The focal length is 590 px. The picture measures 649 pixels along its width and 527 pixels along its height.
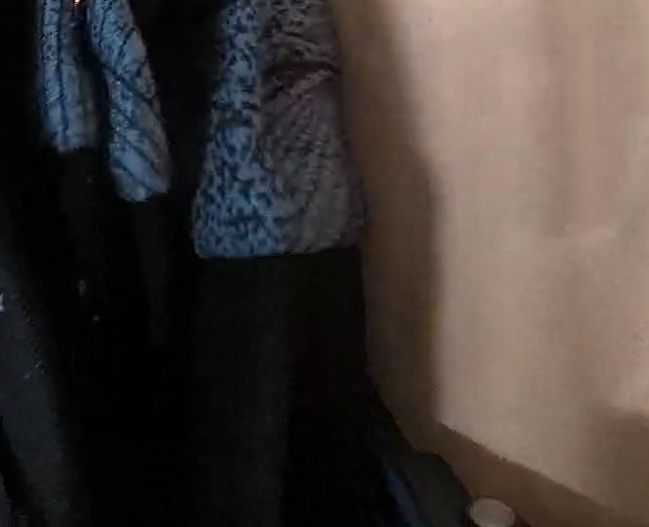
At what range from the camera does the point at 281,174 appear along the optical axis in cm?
7.6

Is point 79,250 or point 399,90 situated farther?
point 399,90

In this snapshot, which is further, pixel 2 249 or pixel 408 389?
pixel 408 389

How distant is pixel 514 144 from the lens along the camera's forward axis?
0.09m

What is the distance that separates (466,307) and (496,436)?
2.4 cm

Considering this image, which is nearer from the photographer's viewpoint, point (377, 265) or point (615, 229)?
point (615, 229)

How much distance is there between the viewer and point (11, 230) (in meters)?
0.06

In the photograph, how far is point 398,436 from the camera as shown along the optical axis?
4.03 inches

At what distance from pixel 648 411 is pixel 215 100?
0.08 m

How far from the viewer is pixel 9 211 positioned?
0.210 feet

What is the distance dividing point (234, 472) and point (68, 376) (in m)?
0.03

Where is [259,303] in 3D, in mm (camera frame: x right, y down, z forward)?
(-8, 5, 74)

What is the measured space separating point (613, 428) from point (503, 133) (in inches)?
1.99

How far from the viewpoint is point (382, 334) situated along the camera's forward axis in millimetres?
115

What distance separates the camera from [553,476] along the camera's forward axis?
0.09 meters

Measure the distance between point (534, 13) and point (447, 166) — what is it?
0.101 feet

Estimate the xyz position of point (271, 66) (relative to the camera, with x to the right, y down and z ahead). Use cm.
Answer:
(-0.7, -2.8, 8.2)

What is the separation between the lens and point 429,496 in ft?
0.28

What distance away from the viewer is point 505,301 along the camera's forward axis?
9.7cm

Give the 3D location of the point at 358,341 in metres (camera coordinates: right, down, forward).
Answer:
(0.006, 0.013, 0.098)

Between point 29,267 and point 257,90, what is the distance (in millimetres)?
38
